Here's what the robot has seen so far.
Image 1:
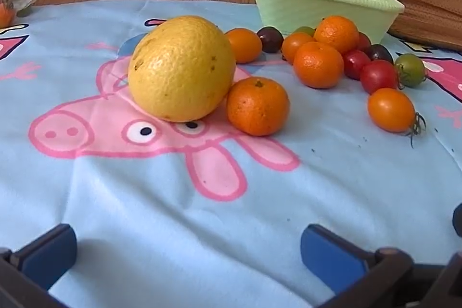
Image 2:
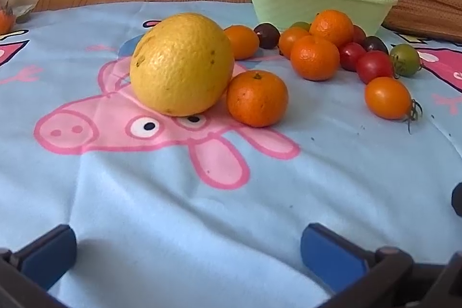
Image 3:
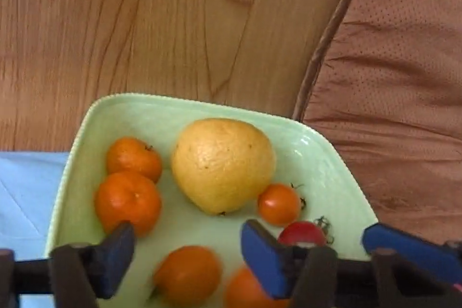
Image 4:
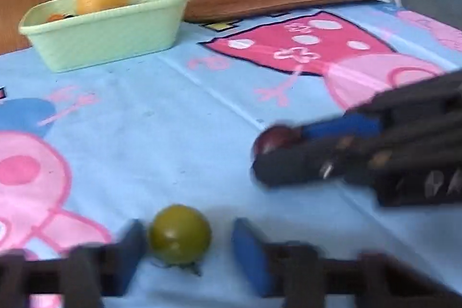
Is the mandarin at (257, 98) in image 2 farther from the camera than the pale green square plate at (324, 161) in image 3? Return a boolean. False
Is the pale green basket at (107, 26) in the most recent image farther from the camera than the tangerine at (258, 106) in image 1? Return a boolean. True
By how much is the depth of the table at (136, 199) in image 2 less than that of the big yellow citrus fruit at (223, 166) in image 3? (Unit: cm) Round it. 3 centimetres.
